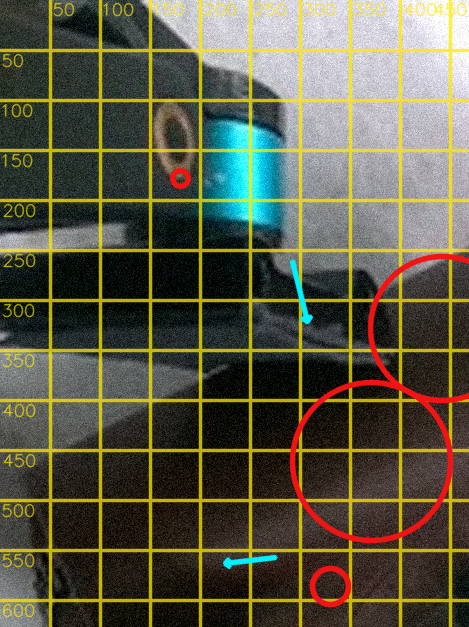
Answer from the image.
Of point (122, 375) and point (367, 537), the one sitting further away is point (122, 375).
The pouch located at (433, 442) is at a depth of 10.1 centimetres.
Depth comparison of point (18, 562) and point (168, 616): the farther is point (18, 562).
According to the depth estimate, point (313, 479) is 9.8 centimetres from the camera.
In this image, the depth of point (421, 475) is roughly 10.0 centimetres.
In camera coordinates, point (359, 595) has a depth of 11.0 centimetres.
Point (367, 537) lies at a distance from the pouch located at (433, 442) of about 1.3 centimetres.
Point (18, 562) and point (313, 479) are 5.8 centimetres apart.
